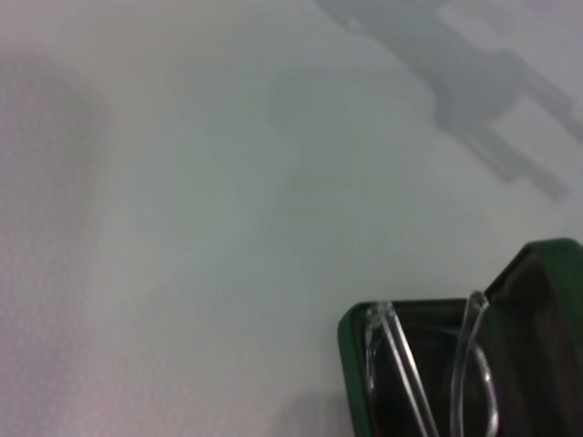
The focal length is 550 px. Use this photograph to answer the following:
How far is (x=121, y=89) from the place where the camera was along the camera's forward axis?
0.264 metres

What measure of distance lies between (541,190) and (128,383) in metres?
0.236

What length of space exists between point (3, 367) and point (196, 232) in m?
0.086

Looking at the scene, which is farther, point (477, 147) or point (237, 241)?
point (477, 147)

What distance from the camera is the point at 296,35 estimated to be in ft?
1.036

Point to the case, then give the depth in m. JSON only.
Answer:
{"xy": [352, 365], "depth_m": 0.206}

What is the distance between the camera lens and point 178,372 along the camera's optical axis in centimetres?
20.6

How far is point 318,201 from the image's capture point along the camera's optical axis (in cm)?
26.3

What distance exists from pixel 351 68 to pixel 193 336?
18.0 cm

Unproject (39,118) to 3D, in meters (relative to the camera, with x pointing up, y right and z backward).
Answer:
(0.045, -0.113, -0.244)

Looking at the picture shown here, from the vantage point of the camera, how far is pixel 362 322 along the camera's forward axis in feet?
0.699

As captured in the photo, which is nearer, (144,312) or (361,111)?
(144,312)

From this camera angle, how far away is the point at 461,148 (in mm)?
308

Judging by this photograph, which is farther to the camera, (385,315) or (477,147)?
(477,147)

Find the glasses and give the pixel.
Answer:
(408, 372)

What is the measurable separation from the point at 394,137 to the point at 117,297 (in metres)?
0.165

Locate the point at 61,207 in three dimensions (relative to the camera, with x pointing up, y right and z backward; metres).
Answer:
(0.006, -0.096, -0.226)

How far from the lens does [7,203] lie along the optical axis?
8.70 inches

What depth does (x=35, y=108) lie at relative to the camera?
0.246 meters
